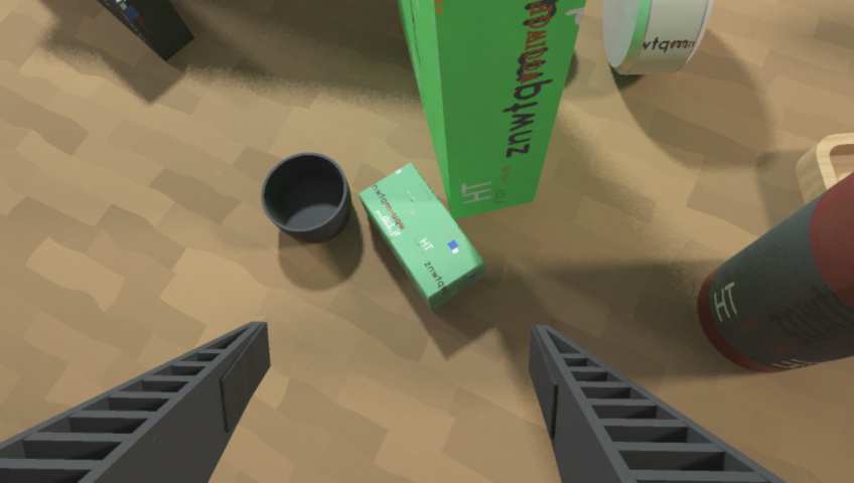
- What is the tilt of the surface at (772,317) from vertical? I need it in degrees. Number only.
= 0
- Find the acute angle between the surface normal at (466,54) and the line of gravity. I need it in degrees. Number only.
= 90
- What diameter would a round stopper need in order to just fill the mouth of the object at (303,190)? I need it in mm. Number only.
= 43
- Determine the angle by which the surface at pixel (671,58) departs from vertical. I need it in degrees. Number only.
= 4
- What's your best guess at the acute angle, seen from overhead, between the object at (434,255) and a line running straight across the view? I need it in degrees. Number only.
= 57
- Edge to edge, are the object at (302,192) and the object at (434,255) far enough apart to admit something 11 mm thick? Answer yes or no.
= no
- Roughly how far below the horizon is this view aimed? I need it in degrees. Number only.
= 69
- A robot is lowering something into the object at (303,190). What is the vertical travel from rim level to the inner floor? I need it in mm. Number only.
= 24
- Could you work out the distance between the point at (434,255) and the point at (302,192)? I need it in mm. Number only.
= 94
